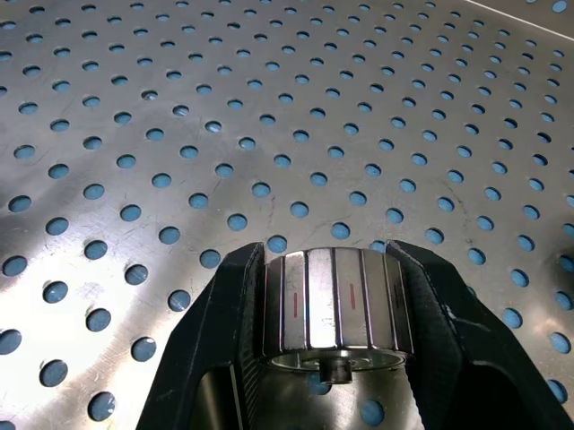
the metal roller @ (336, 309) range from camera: 7.4 cm
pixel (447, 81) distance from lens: 17.8 cm
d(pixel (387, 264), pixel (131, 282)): 7.9 cm
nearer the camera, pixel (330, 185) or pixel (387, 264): pixel (387, 264)
